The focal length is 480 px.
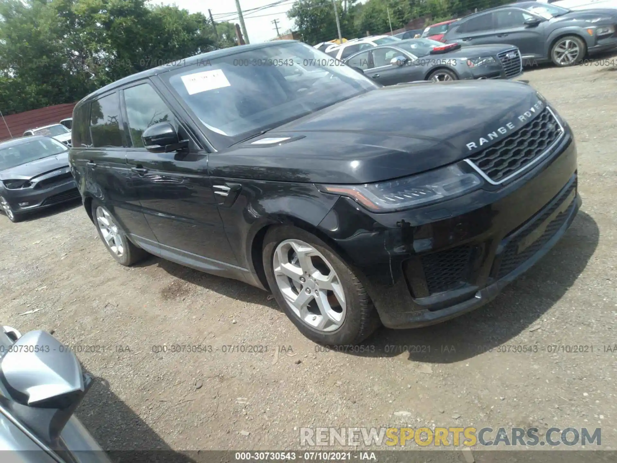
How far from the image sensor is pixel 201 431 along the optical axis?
2.65m

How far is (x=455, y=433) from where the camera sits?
87.6 inches

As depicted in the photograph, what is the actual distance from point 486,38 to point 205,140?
1097 centimetres

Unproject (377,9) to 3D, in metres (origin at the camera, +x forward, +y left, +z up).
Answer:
(45.72, -6.56, 21.00)

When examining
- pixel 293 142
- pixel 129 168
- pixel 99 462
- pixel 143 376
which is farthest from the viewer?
pixel 129 168

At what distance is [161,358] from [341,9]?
45.8 m

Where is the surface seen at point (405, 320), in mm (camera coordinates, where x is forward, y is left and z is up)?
(2496, -500, -458)

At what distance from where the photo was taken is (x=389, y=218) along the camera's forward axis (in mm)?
2283

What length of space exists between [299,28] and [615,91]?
3911 cm

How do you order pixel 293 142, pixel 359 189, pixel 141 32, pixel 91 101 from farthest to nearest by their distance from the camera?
1. pixel 141 32
2. pixel 91 101
3. pixel 293 142
4. pixel 359 189

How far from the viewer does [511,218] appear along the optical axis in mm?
2430

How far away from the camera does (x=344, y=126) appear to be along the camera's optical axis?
112 inches

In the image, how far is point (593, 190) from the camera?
13.6ft

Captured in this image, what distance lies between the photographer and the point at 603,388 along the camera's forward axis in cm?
225

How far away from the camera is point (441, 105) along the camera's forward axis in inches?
112

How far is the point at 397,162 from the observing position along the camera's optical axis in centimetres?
233

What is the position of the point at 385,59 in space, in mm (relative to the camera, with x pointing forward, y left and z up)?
(11016, -1750, 3929)

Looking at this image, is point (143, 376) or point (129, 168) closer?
point (143, 376)

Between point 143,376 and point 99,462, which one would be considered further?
point 143,376

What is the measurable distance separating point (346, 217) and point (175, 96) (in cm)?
174

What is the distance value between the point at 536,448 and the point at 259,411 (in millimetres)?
1389

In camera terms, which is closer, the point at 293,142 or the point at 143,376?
the point at 293,142

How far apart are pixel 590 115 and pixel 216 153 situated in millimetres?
5423
